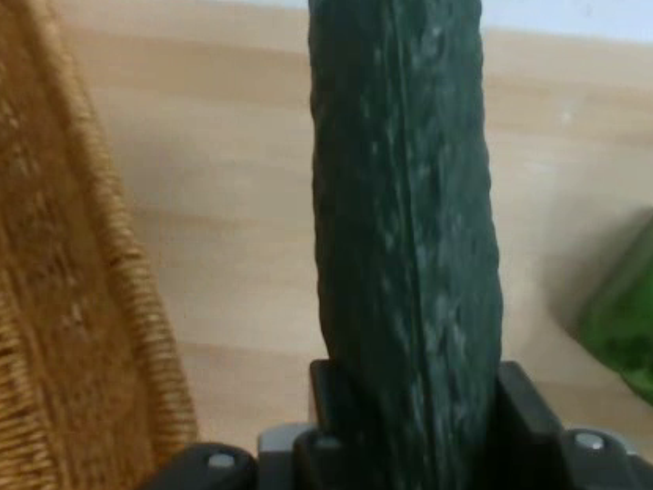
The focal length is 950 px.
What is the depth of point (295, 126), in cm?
35.8
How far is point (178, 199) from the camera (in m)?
0.347
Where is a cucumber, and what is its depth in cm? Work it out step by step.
Position in the image: (402, 175)
Opposite edges: (315, 216), (490, 206)
Size in pixels = √((490 - 315)² + (216 - 206)²) = 175 px
True size ≈ 3.0 cm
Distance from the camera = focal length × true size / size in pixels = 950 × 3.0 / 175 = 16.3 cm
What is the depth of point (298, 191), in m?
0.350
